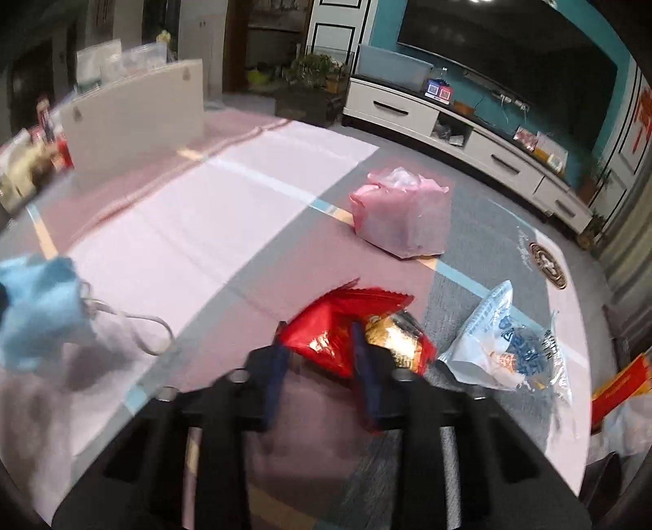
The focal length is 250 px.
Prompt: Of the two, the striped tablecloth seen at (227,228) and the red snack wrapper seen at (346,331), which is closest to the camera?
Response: The red snack wrapper

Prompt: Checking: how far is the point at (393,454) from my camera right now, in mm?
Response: 99 mm

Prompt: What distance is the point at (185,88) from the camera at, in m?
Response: 0.205 m

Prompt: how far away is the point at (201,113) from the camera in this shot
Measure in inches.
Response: 9.7 in

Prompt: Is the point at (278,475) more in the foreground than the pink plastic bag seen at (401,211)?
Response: Yes

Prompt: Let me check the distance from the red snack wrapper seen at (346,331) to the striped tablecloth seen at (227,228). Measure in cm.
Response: 12.8 cm

